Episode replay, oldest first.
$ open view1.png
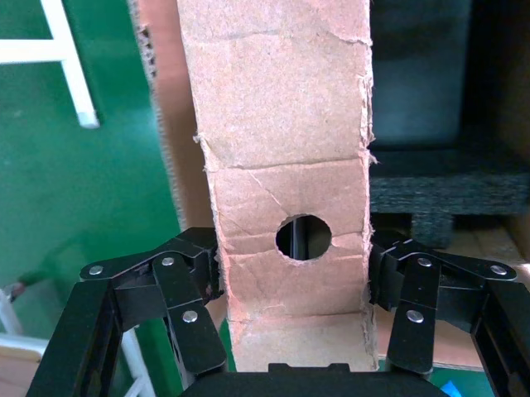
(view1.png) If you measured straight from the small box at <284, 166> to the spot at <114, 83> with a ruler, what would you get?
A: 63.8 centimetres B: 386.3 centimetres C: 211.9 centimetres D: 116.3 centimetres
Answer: D: 116.3 centimetres
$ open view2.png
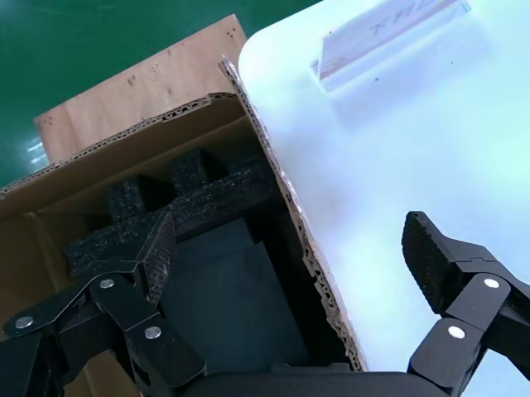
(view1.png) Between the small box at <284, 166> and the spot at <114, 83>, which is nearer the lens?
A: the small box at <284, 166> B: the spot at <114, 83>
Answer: A: the small box at <284, 166>
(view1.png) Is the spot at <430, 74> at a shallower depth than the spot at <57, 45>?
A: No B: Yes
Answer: B: Yes
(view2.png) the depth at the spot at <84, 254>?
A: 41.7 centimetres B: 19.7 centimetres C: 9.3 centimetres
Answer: A: 41.7 centimetres
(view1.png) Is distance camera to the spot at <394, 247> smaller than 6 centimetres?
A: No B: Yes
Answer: A: No
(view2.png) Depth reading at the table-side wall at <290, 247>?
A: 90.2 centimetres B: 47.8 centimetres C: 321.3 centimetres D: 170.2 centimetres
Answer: B: 47.8 centimetres
